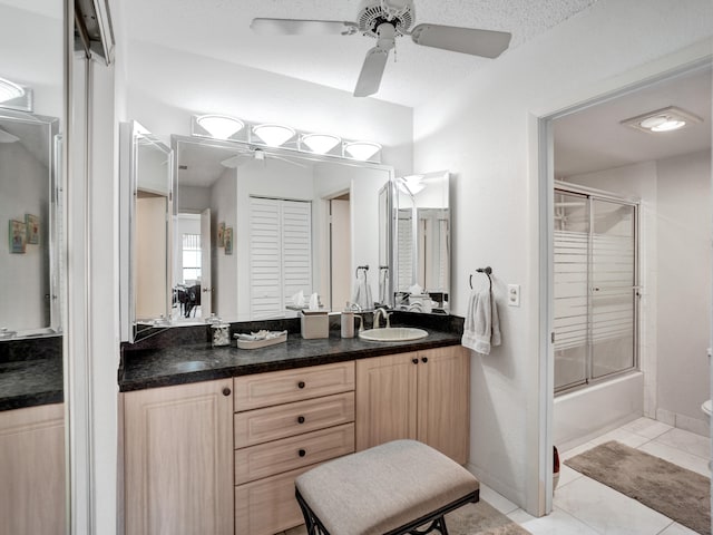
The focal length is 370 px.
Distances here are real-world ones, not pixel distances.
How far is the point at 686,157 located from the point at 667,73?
7.31ft

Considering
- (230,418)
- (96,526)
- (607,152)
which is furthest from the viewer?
(607,152)

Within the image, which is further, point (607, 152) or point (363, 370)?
point (607, 152)

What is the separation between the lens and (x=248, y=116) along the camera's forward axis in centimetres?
223

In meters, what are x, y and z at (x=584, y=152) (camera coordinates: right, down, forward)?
(1.88, -0.95, 3.08)

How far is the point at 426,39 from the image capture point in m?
1.41

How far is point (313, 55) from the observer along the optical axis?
2.07m

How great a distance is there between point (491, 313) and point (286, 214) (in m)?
1.35

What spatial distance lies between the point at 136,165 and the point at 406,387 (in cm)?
174

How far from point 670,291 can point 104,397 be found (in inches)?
157

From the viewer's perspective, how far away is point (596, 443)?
9.07 ft

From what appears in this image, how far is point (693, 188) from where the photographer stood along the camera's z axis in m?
3.00

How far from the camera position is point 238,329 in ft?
7.11

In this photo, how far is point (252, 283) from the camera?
2.22 metres

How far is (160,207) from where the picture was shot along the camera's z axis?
1.89 m

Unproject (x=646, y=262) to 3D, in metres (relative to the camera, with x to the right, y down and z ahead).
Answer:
(2.55, -0.04, 3.29)

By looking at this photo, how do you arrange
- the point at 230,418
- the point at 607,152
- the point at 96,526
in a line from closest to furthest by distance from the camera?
the point at 96,526
the point at 230,418
the point at 607,152

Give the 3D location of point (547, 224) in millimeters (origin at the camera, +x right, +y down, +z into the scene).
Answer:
(987, -222, 1933)

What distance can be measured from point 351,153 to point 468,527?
2261 millimetres

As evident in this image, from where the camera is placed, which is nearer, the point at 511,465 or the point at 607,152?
the point at 511,465

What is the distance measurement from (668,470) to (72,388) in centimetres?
320

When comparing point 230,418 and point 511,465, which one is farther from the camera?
point 511,465

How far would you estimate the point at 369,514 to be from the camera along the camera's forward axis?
121 cm
